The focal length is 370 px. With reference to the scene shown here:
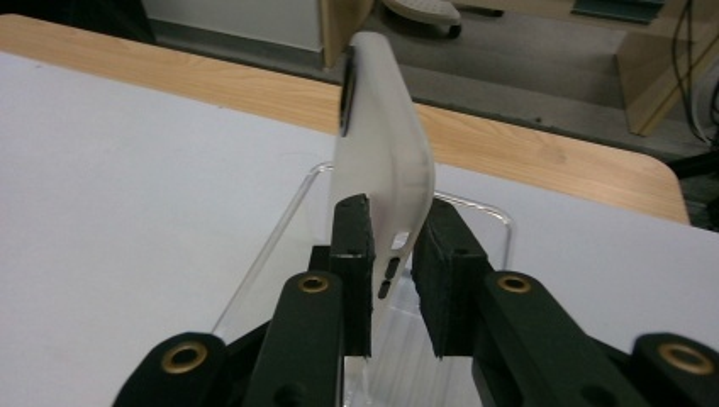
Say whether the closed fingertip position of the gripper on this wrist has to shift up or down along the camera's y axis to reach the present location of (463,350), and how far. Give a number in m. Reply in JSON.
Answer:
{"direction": "down", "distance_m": 0.024}

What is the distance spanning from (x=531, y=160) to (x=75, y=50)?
1.693 ft

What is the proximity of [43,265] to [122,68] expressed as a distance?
266 millimetres

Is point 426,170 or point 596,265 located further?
point 596,265

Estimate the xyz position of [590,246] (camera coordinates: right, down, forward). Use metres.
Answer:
(0.155, 0.030, 0.244)

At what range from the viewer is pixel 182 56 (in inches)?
16.65

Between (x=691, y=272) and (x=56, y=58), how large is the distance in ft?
2.036

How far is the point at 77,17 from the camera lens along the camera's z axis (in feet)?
4.026

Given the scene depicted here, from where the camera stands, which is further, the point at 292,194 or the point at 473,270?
the point at 292,194

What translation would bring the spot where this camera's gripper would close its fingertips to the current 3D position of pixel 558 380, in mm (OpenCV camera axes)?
(16, 16, -66)

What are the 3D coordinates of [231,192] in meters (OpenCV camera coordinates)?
(-0.093, -0.007, 0.270)

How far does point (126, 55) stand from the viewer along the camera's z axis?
0.424m

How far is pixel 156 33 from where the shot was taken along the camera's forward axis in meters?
1.598

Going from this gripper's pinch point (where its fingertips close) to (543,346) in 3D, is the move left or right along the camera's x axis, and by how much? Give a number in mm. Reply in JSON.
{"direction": "right", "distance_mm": 17}

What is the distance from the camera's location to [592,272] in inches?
9.14

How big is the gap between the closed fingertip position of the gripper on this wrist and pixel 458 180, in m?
0.183

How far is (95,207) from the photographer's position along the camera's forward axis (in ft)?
0.849

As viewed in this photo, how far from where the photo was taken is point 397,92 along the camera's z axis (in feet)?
0.282

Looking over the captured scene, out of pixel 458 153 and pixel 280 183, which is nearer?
pixel 280 183

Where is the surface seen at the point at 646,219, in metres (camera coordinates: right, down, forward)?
(0.205, 0.012, 0.259)

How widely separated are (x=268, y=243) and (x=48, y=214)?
15.9 centimetres

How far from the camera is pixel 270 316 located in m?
0.212

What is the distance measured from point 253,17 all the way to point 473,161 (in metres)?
1.391

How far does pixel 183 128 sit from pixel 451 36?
1632mm

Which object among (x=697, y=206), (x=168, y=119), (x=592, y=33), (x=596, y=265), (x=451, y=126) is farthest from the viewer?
(x=592, y=33)

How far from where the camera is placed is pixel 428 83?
56.93 inches

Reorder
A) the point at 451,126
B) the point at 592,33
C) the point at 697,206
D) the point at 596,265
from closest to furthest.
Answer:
1. the point at 596,265
2. the point at 451,126
3. the point at 697,206
4. the point at 592,33
